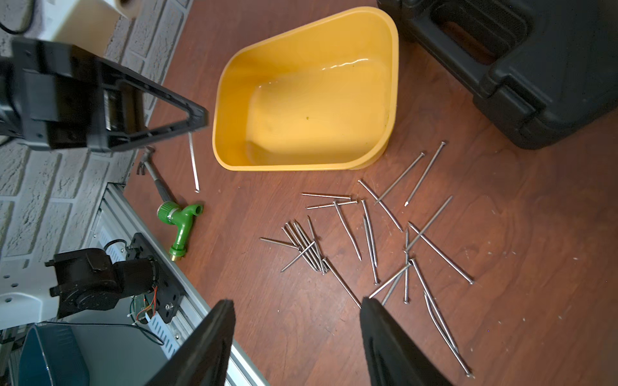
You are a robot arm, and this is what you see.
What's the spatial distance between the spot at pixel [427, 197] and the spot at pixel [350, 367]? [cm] 20.2
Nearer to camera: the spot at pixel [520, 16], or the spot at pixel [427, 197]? spot at pixel [520, 16]
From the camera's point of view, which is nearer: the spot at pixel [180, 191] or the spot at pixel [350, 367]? spot at pixel [350, 367]
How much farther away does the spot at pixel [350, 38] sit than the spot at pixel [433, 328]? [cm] 3.3
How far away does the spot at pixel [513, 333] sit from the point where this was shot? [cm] 19.2
